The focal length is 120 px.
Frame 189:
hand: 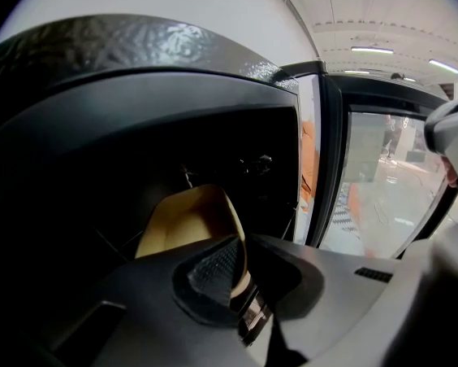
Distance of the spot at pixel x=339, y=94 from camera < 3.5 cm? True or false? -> False
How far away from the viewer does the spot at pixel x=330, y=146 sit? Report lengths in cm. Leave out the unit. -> 11.3
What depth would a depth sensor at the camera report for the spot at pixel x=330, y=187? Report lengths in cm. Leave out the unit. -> 13.9
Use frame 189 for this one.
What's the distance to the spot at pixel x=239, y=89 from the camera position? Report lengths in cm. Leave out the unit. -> 5.9
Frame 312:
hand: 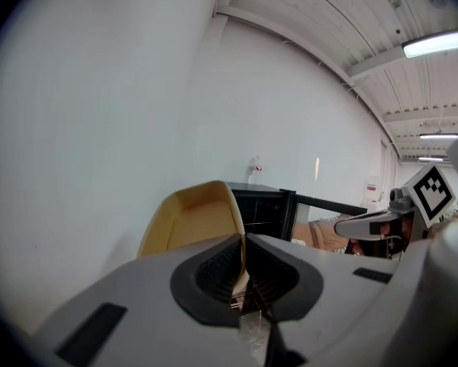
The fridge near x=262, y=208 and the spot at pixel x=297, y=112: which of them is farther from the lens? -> spot at pixel x=297, y=112
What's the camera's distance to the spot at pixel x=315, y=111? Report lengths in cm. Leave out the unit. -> 103.5
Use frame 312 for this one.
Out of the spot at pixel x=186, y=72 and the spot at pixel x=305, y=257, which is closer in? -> spot at pixel x=305, y=257
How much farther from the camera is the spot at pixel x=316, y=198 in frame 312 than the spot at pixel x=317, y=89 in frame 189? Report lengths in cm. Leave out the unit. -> 41.5
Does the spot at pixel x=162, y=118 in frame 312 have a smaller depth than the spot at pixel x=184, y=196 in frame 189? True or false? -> False
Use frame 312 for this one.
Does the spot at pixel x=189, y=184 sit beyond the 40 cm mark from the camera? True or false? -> True
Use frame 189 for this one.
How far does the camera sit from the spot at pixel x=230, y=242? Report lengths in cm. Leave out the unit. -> 9.2
